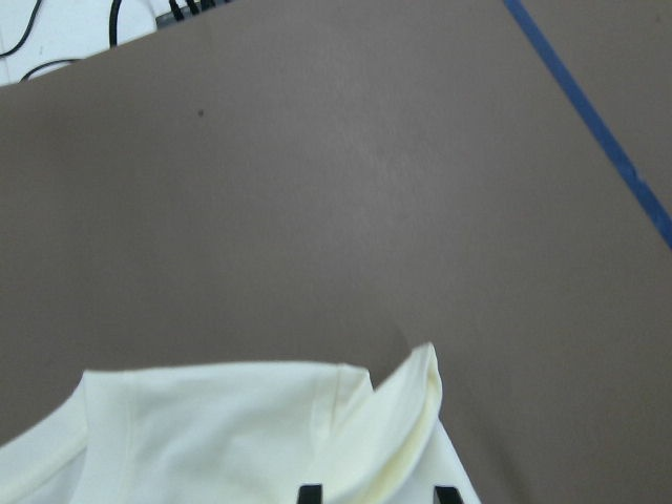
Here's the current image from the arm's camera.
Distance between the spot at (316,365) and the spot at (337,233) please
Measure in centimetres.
7.4 centimetres
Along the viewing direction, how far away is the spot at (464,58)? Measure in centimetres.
30.7 centimetres
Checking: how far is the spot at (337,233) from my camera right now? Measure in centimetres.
27.6 centimetres
